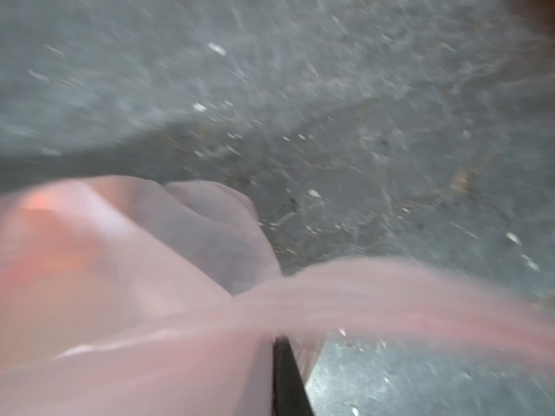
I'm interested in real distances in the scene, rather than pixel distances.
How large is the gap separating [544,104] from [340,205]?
188mm

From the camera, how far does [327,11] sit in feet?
0.725

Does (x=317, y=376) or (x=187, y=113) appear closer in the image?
(x=317, y=376)

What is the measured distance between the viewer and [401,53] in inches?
8.49

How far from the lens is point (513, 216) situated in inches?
7.94

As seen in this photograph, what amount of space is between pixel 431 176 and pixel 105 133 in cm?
28.4

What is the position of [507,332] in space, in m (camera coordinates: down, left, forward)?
(0.090, -0.179, 0.194)

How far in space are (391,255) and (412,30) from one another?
18.5cm

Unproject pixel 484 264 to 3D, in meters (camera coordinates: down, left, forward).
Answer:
(0.042, -0.165, 0.199)

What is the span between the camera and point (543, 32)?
0.699ft

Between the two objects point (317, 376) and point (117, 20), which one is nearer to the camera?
point (317, 376)

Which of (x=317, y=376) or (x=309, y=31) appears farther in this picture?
(x=309, y=31)

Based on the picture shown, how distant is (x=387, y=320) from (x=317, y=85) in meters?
0.191

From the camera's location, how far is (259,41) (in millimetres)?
221

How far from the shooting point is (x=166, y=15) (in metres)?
0.225

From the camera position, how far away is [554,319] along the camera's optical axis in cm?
19.4

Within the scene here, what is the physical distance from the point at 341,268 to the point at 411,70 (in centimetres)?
17.1

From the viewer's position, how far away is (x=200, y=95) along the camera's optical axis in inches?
8.59

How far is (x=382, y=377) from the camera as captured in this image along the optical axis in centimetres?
19.5

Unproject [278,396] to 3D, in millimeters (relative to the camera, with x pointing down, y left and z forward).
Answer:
(49, 0, 70)

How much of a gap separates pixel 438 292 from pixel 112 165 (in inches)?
11.42
